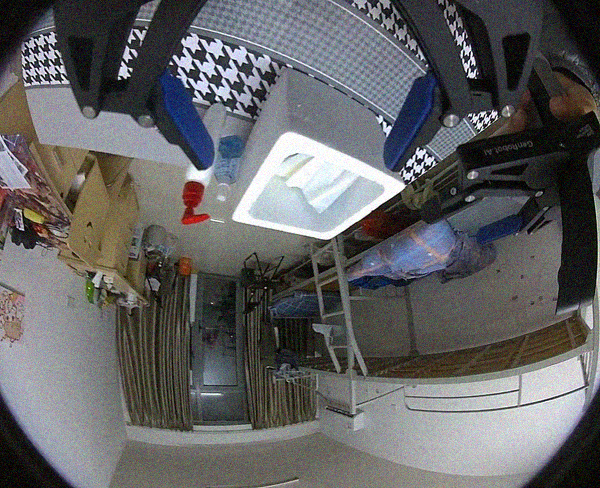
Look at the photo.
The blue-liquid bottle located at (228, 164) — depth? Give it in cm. approximately 34.8 cm
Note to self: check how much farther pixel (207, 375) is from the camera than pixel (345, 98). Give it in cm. approximately 265.9 cm
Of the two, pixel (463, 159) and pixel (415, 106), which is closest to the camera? pixel (415, 106)
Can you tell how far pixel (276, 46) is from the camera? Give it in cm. approximately 23.0 cm
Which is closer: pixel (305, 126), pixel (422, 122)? pixel (422, 122)
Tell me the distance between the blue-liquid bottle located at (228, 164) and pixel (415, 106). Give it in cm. approximately 32.5 cm
